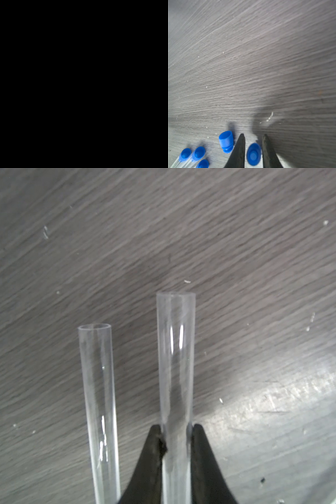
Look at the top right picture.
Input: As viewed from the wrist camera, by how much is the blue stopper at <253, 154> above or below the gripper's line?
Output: 0.8 centimetres down
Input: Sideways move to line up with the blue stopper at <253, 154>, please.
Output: 0.4 centimetres to the left
